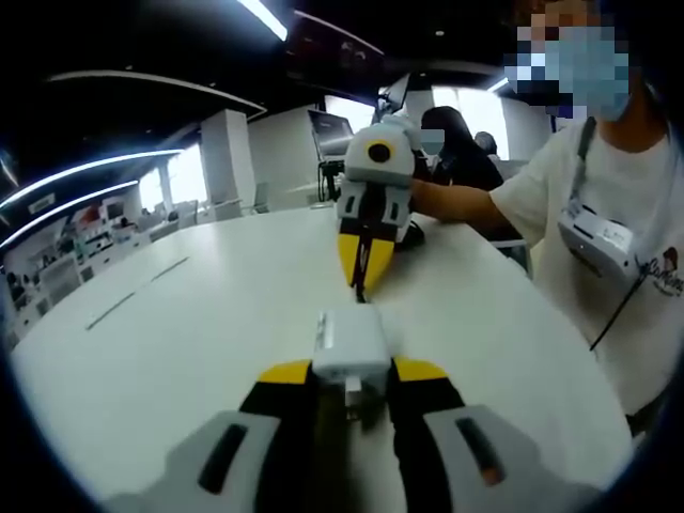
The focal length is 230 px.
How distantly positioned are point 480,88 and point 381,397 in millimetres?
5623

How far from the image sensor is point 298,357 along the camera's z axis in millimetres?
140

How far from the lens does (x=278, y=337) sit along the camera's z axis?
16.2 centimetres

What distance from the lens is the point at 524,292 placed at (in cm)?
16.1

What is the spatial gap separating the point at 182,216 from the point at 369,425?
2.77 meters

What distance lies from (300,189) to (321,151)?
157.3cm

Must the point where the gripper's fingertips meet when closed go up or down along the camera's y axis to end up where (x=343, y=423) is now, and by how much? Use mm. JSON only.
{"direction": "down", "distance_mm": 34}

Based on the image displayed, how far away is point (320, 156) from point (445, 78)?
464.1 centimetres

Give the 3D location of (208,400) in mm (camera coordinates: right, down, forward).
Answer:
(-89, 92, 101)

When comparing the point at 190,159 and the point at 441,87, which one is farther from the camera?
the point at 190,159

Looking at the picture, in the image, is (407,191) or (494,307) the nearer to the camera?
(494,307)

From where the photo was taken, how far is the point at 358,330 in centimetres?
10.8

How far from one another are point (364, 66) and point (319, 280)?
1113mm

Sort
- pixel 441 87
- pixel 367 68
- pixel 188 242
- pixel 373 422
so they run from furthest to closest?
pixel 441 87, pixel 367 68, pixel 188 242, pixel 373 422

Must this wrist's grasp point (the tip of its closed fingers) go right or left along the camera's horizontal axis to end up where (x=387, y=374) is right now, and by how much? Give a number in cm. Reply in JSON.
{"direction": "right", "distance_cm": 2.1}

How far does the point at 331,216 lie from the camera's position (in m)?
0.58

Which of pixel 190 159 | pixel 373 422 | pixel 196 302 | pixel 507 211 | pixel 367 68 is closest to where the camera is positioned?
pixel 373 422

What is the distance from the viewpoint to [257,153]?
4622 millimetres

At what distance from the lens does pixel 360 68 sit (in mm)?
801

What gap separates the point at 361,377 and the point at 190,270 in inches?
14.86

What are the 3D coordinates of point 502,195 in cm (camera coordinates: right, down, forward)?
(28.7, -11.4, 33.4)

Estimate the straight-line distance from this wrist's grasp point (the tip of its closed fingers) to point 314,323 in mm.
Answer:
56

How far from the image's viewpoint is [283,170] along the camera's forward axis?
4.67 m

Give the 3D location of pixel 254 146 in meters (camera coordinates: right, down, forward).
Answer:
(-2.206, -2.604, 4.584)

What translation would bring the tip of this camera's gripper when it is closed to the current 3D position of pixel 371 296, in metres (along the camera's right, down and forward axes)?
(0.024, -0.014, 0.078)

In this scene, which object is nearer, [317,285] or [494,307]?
[494,307]

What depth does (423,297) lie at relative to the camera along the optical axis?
18.7 centimetres
